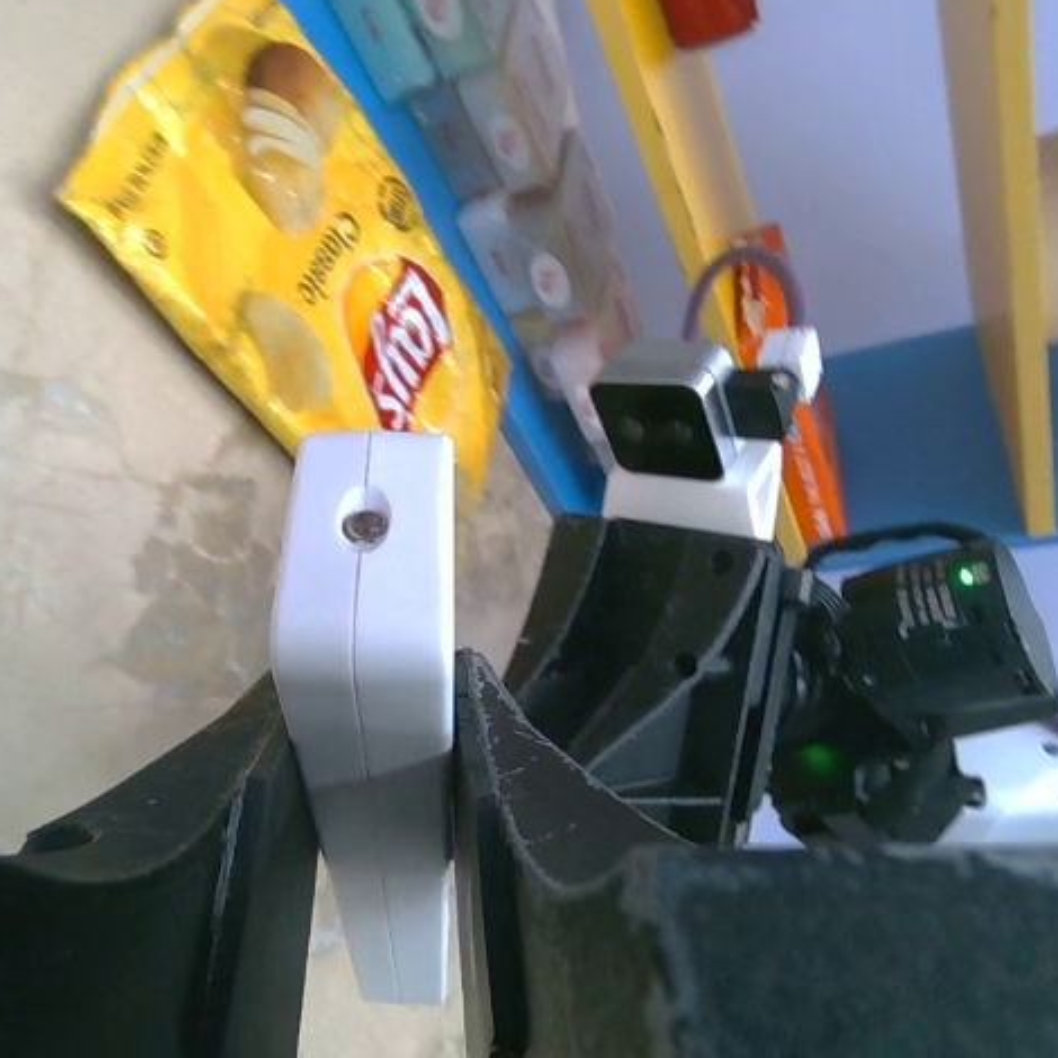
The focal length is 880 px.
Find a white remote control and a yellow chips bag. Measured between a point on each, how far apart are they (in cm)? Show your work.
White remote control: pixel (365, 572), depth ≈ 9.8 cm
Yellow chips bag: pixel (235, 178), depth ≈ 32.9 cm
Difference across the image ≈ 15.2 cm
Depth difference = 32.9 − 9.8 = 23.1 cm
Total distance = √(difference across the image² + depth difference²) = √(15.2² + 23.1²) = 27.7 cm
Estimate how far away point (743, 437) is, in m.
0.28
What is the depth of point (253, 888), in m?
0.08
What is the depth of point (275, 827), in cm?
8.7
